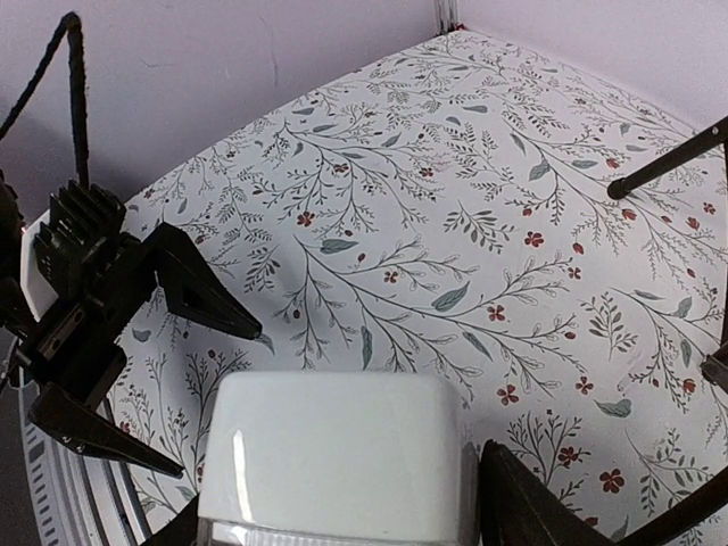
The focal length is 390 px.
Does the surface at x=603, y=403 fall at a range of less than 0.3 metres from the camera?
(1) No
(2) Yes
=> 2
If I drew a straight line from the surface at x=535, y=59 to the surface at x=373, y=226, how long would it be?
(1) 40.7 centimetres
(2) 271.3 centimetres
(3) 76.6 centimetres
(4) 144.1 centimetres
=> 1
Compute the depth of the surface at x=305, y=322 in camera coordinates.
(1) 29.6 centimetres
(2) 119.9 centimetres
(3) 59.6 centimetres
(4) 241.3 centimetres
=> 1
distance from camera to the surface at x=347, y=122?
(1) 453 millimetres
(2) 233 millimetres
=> 1
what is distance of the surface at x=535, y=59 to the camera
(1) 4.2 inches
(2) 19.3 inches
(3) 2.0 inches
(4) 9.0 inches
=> 2
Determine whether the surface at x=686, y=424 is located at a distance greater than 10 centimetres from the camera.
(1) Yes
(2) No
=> 1
